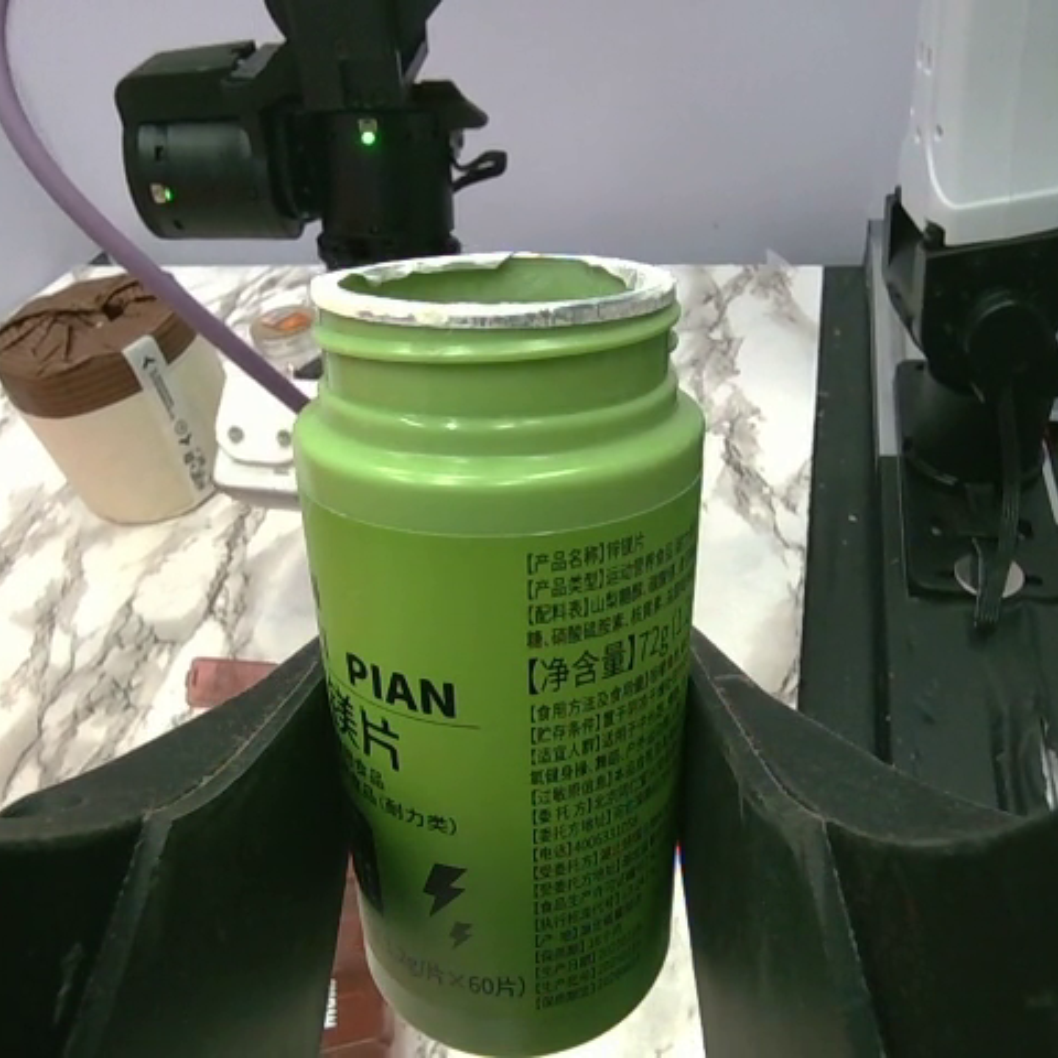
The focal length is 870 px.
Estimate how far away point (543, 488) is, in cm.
8.4
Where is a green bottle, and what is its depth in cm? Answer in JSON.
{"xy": [497, 441], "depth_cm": 8.4}
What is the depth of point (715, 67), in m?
0.63
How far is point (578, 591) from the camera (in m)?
0.09
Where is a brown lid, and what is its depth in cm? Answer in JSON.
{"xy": [56, 353], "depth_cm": 45.1}
